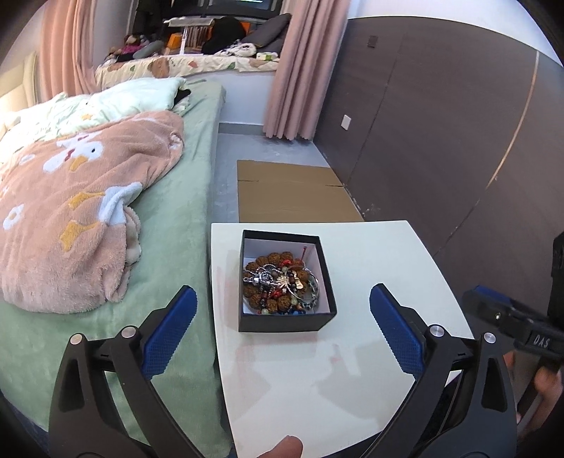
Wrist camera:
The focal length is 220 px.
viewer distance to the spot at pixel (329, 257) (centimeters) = 35.5
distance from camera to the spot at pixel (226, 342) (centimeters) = 22.4
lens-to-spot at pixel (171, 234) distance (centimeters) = 32.1
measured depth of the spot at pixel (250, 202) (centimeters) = 110.7
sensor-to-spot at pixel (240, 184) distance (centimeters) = 119.6
